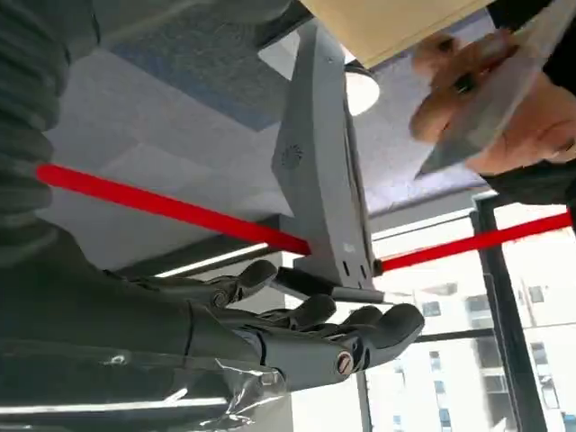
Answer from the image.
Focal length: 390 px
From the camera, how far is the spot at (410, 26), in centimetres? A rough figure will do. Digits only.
52
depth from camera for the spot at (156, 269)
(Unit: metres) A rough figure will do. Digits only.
4.50
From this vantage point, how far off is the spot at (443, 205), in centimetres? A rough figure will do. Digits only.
322
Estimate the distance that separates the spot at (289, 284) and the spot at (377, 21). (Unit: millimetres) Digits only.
799
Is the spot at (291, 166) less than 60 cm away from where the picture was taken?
no
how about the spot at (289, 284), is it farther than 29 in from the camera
yes
